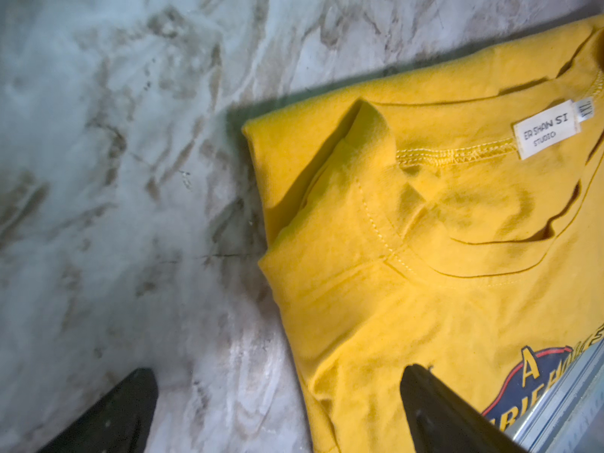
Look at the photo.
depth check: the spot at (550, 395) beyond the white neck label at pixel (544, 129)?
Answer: Yes
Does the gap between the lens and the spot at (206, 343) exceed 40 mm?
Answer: Yes
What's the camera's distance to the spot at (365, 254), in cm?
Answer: 10.8 cm
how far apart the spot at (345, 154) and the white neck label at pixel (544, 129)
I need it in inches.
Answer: 5.4 in
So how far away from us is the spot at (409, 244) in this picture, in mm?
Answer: 123 mm
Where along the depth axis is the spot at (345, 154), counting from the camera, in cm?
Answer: 9.9 cm
